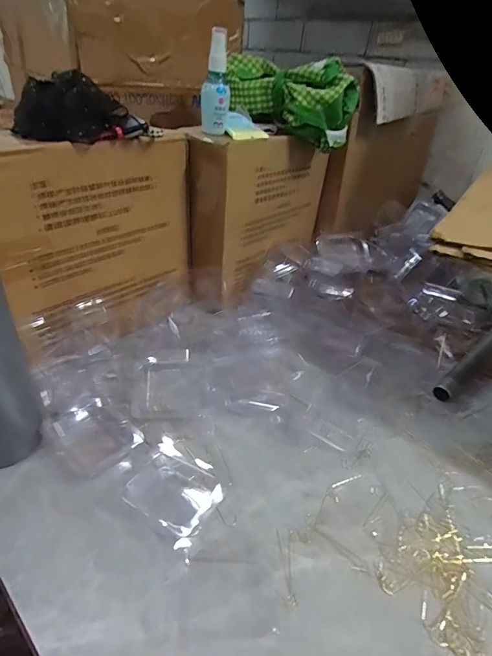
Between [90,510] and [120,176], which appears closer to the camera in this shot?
[90,510]

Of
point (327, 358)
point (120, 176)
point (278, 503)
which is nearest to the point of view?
point (278, 503)

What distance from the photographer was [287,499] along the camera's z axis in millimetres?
390

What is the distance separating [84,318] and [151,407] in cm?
16.4

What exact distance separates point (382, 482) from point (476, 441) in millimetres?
156

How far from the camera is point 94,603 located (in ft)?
0.99

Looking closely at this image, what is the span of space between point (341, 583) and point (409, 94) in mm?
770

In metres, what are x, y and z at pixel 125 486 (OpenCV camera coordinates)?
(-0.119, 0.157, 0.382)

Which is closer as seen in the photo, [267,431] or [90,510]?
[90,510]

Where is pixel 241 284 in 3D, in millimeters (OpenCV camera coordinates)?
(-7, -77, 678)

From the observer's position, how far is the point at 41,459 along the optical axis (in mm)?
402

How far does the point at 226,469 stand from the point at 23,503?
0.20 metres

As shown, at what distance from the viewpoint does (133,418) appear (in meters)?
0.44

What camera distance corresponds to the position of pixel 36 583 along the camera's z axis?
312 mm

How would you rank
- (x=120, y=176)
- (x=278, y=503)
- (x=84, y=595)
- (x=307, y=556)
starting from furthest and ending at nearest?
(x=120, y=176) > (x=278, y=503) > (x=307, y=556) > (x=84, y=595)

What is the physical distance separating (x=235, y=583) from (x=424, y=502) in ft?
0.69

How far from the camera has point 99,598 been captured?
305 mm

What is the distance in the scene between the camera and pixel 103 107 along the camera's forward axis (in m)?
0.45

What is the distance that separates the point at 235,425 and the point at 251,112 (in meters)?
0.49

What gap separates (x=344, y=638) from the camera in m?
0.30

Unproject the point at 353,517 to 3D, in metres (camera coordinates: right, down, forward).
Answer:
(0.105, 0.187, 0.380)

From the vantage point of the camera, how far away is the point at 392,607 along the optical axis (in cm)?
31.8

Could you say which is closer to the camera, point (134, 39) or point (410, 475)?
point (410, 475)
